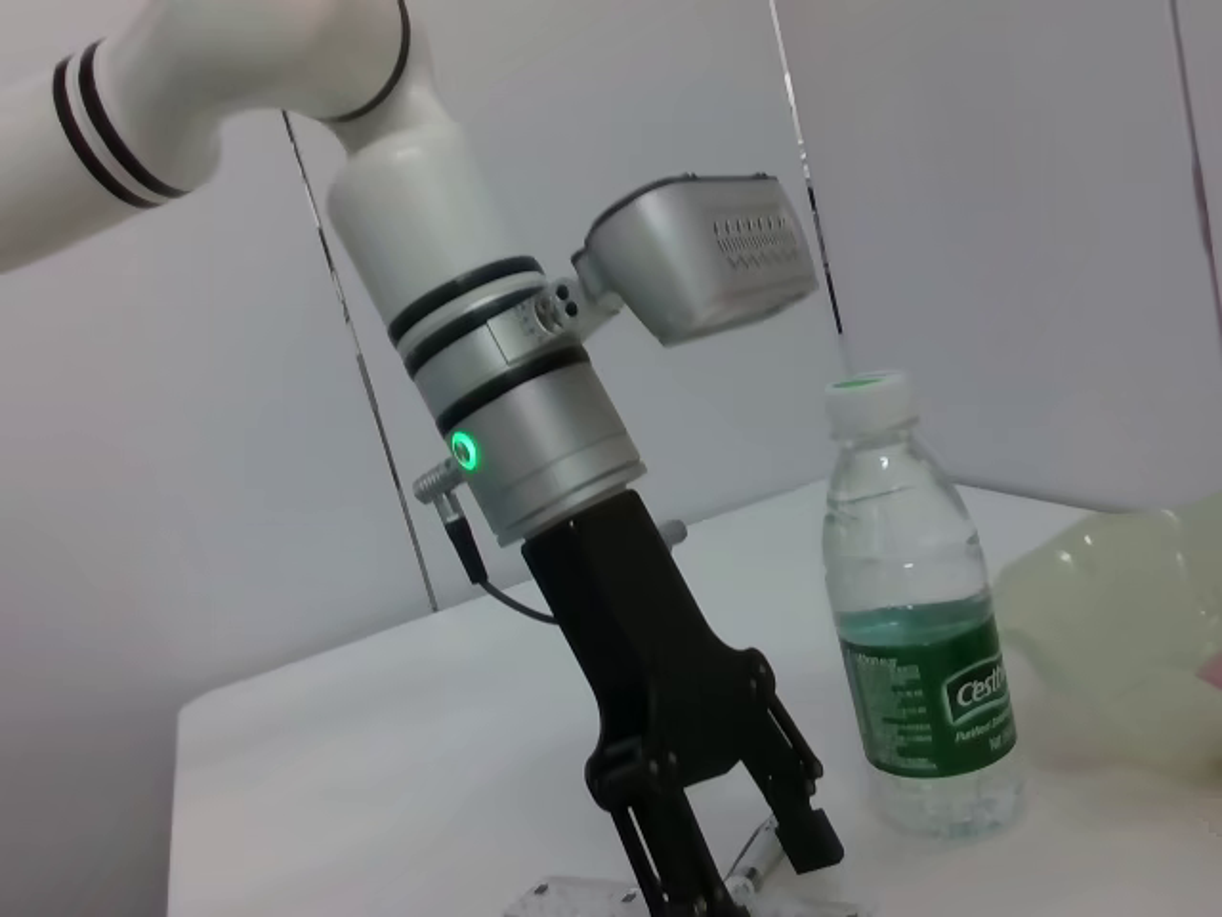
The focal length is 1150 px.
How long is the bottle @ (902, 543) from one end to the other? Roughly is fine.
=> about 179 millimeters
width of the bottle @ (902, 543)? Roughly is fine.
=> about 57 millimeters
